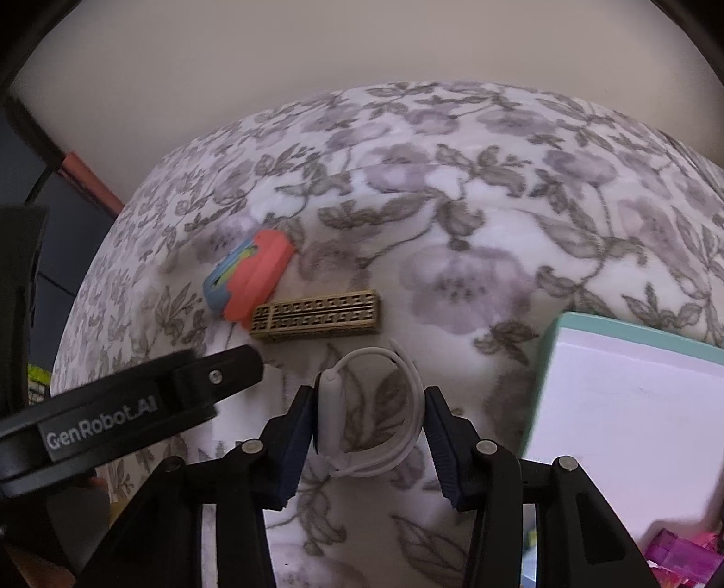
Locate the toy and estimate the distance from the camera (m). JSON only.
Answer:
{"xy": [250, 279], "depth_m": 0.177}

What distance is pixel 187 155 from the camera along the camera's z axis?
0.460m

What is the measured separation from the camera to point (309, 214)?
0.687 ft

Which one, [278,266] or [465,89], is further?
[465,89]

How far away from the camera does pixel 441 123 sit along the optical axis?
0.227 m

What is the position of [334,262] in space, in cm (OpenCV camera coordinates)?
(-1.8, -2.0, 18.6)

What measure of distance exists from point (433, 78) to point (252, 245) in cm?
30.6

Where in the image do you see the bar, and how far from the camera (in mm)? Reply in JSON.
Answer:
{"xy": [314, 315], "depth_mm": 154}

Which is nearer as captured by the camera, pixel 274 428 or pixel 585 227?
pixel 274 428

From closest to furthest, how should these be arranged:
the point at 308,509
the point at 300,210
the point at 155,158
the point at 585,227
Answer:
the point at 308,509
the point at 585,227
the point at 300,210
the point at 155,158

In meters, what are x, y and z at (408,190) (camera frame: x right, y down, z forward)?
(0.033, -0.074, 0.192)

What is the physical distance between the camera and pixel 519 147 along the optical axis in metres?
0.186

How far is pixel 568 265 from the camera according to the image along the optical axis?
133 mm

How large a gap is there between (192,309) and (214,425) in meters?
0.105

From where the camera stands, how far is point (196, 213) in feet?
0.974

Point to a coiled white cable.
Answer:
(384, 408)

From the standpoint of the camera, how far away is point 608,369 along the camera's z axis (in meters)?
0.100

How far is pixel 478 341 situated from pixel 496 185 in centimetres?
11.2

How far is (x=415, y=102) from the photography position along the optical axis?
26.1 centimetres

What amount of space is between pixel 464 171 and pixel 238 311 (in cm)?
18.4
